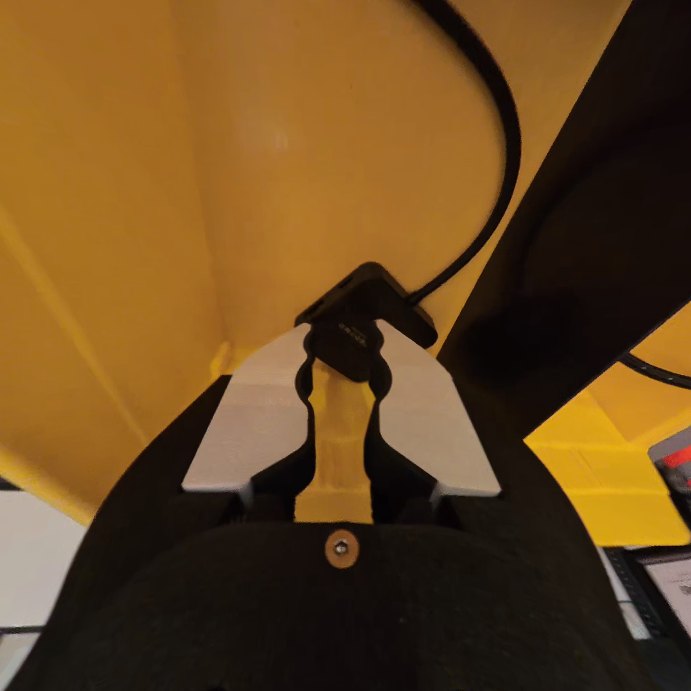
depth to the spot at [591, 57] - 9 cm
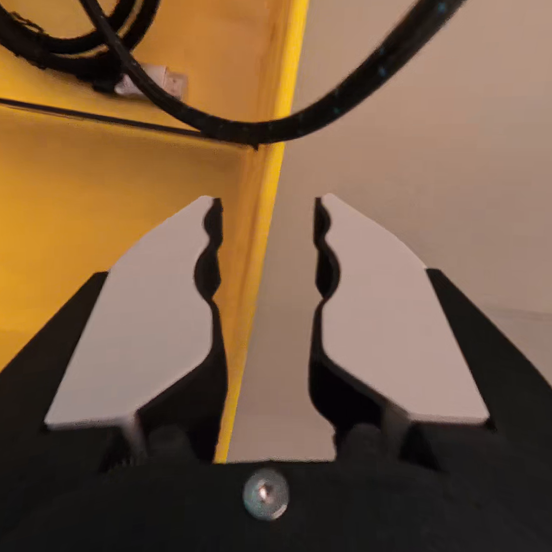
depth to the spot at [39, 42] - 18 cm
